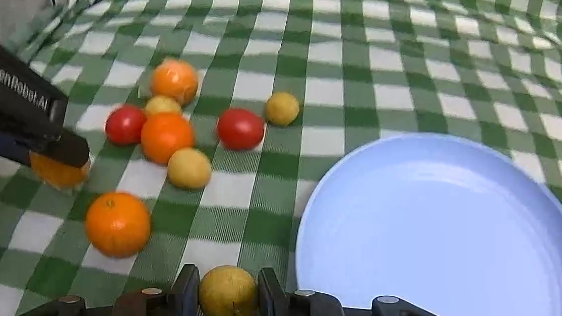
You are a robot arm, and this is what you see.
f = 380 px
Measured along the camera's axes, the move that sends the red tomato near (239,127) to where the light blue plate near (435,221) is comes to 124mm to the right, 64mm down and 52mm back.
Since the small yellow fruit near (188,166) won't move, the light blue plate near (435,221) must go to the left in the image to meet it.
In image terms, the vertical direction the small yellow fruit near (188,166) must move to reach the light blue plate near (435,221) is down.
